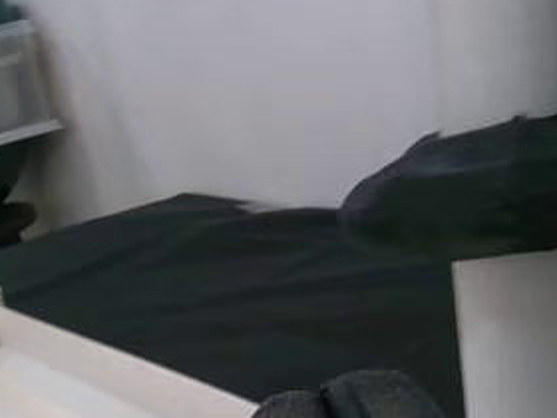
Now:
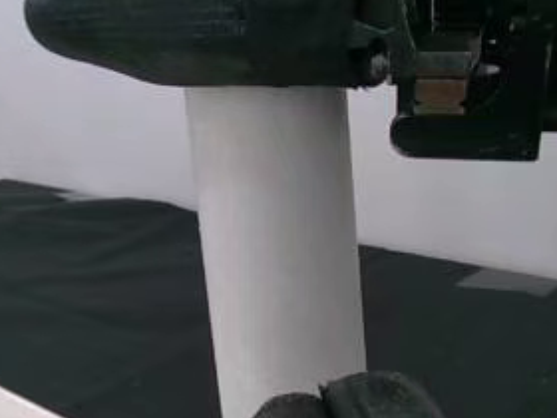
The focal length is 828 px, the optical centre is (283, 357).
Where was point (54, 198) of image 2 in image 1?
[236, 210]
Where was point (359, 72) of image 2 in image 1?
moved
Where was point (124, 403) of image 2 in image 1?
hidden
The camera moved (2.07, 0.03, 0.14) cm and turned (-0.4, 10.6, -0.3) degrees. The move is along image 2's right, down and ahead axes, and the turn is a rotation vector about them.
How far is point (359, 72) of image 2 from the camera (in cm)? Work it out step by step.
Match in image 1: it moved, so can't triangulate
Depth ≈ 14.2 cm
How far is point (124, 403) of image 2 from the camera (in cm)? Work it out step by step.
Match in image 1: hidden, so can't triangulate
Depth ≈ 41.7 cm
